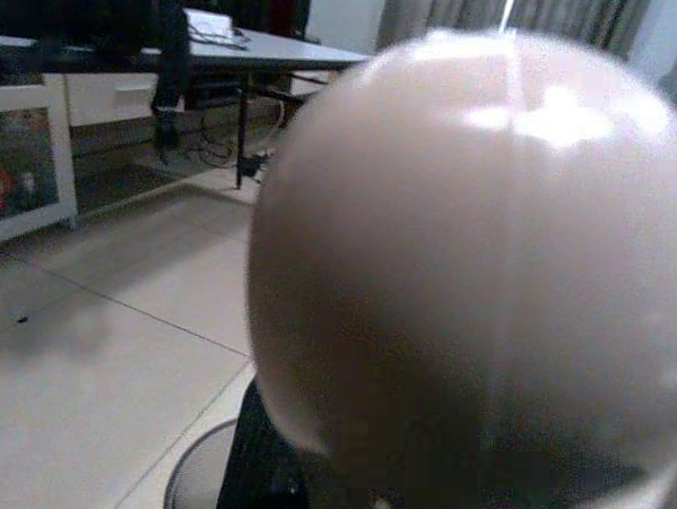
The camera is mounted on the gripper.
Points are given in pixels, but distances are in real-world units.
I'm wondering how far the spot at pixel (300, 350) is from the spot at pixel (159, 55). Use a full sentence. The distance separating the spot at pixel (159, 55) and the spot at pixel (300, 350) is roughly 59.8cm.
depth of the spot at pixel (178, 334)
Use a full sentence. The distance between the lens and the spot at pixel (178, 334) is 107.3cm.
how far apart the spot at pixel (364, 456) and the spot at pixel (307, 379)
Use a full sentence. The estimated distance from the spot at pixel (307, 379) to the spot at pixel (364, 456) is 1.3cm.
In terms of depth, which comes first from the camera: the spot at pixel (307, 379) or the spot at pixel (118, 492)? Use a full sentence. Of the spot at pixel (118, 492) and the spot at pixel (307, 379), the one nearer the lens is the spot at pixel (307, 379).
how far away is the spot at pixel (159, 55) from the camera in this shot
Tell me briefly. The scene depth at the spot at pixel (159, 55) is 56.2cm.
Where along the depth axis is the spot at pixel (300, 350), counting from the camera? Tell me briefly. The spot at pixel (300, 350) is at a depth of 6.6cm.
